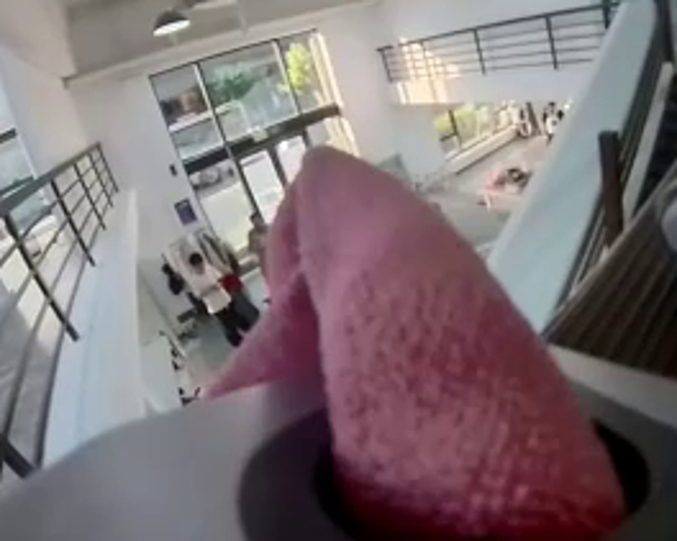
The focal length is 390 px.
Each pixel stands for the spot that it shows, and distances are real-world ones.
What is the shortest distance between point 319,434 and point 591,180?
3.427 meters

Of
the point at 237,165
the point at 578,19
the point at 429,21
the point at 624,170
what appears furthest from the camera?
the point at 237,165

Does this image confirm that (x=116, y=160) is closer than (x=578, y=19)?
No

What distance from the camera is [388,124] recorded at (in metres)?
8.105

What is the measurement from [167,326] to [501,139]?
775.0 cm

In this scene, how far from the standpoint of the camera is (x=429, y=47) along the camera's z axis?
242.13 inches

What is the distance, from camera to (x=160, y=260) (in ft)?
23.166

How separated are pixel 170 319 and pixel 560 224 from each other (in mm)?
6867

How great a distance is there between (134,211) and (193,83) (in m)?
2.637

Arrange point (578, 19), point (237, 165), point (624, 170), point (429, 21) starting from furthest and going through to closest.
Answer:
point (237, 165) > point (429, 21) > point (578, 19) > point (624, 170)

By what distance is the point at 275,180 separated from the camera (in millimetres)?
7850

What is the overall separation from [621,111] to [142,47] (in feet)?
22.998

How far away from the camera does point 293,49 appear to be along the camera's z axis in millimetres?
7072

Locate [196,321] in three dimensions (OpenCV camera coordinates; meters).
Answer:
(-2.578, 0.975, 7.431)

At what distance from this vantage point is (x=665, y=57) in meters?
2.763

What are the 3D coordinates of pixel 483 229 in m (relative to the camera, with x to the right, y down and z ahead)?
(2.548, -0.665, 6.571)

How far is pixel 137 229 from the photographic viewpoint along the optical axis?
204.23 inches

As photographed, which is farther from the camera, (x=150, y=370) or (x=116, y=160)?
(x=116, y=160)

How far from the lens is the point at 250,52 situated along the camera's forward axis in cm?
677.7

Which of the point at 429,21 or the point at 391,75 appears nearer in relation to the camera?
the point at 429,21

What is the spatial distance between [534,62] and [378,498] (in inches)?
241.77

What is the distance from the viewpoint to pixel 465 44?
5450 mm

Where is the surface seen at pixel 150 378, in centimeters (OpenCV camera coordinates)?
(-165.6, 97.9, 354.6)
